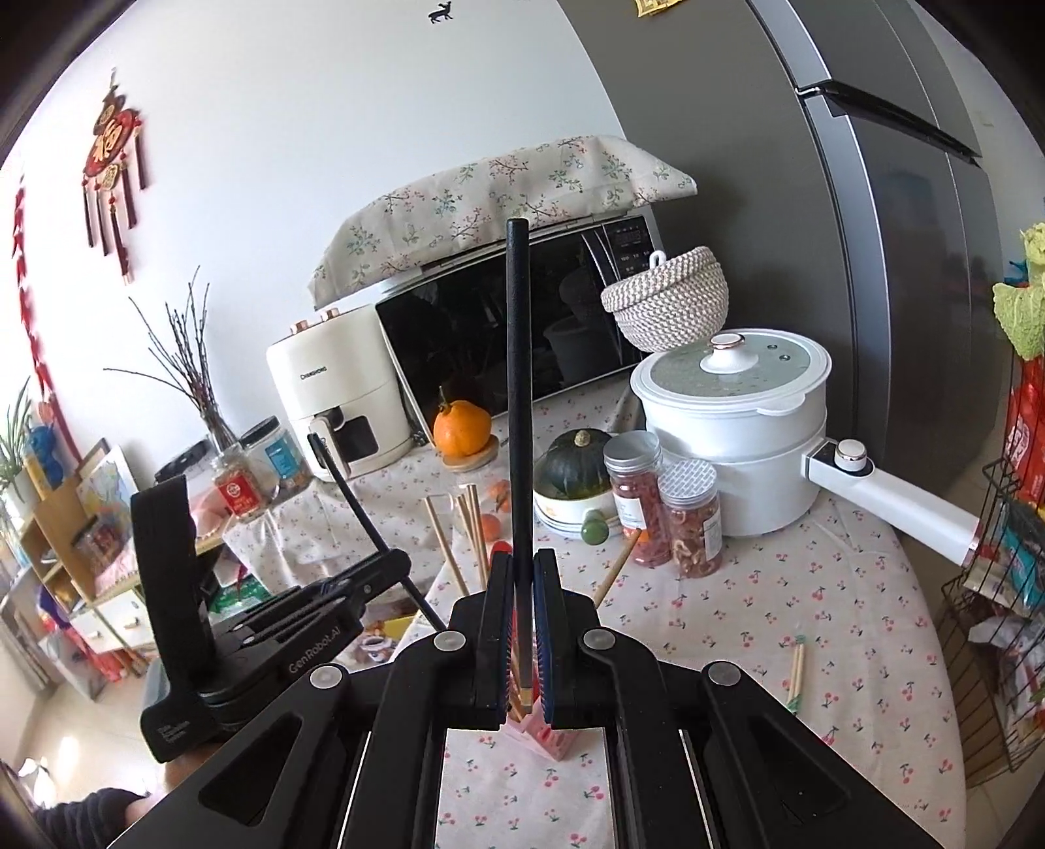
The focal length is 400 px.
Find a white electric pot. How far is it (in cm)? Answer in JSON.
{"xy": [738, 399], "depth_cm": 32.3}
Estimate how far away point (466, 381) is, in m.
0.611
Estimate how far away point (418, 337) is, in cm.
56.6
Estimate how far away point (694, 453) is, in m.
0.372
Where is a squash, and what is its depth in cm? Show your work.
Position in the image: (462, 426)
Endpoints: (434, 421), (491, 432)
Apparent size = √((491 - 434)² + (432 - 421)²) = 58 px
Real size ≈ 7.5 cm
Distance from the camera = focal length × real size / apparent size = 400 × 7.5 / 58 = 51.7 cm
